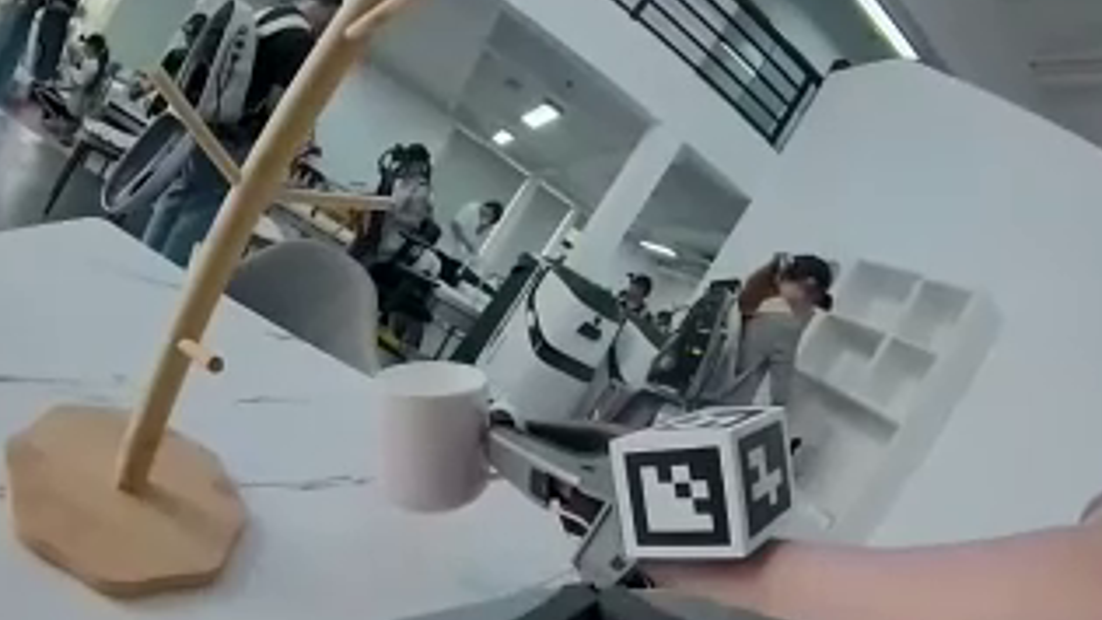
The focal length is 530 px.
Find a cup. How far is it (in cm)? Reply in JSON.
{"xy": [428, 401], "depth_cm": 30.7}
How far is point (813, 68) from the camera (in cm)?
406.8
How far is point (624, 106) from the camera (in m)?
3.801
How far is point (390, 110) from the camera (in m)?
5.086
